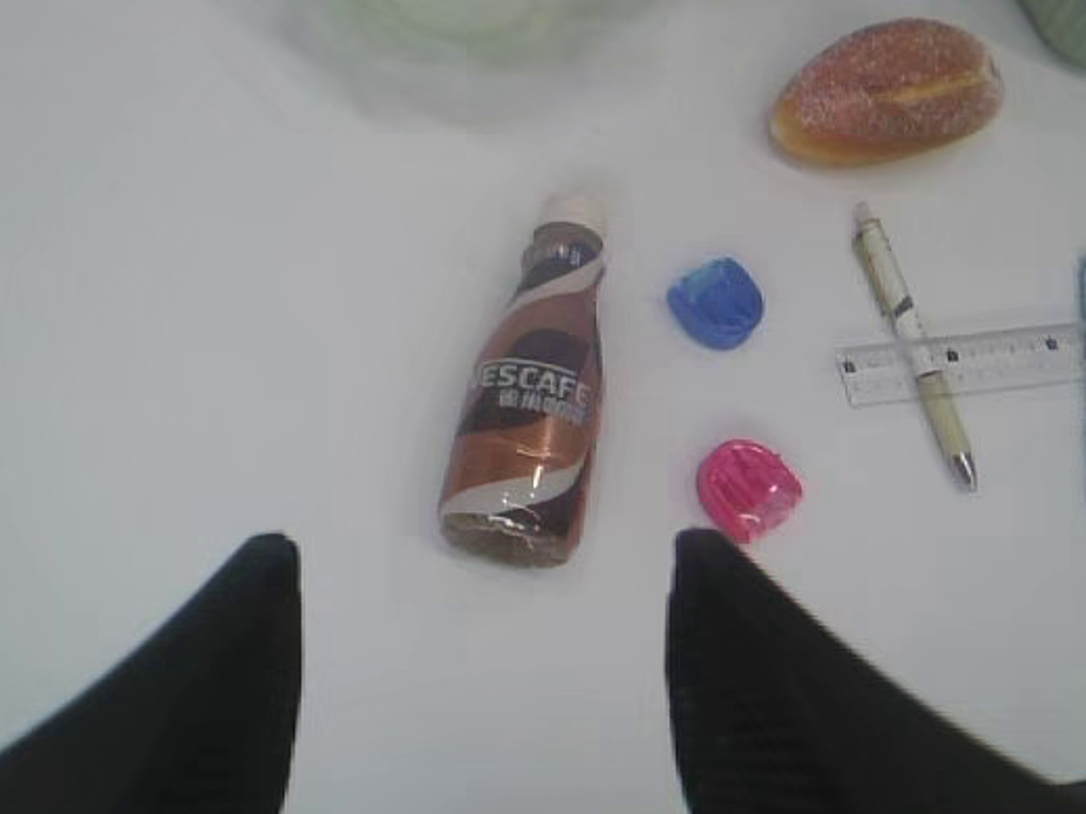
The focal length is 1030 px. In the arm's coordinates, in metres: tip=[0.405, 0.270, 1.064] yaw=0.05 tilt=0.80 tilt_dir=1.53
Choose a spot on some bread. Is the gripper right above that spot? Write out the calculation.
Bread: pixel (907, 86)
Going straight down, the gripper lands at: (401, 746)
Offset right in the picture ≈ 0.225 m
Offset up in the picture ≈ 0.286 m
Picture right, in the arm's axes = (cos(yaw), sin(yaw)) = (cos(0.05), sin(0.05)) = (0.999, 0.050)
Picture up, in the arm's axes = (-sin(yaw), cos(yaw)) = (-0.050, 0.999)
Move = offset right × picture right + offset up × picture up = 0.225 × (0.999, 0.050) + 0.286 × (-0.050, 0.999) = (0.210, 0.297) m
Goal = tip + move = (0.405, 0.270) + (0.210, 0.297) = (0.615, 0.567) m
Length of the move = √(0.210² + 0.297²) = 0.364 m
Lined up (within 0.02 m)? 0.364 ≥ 0.02, so no
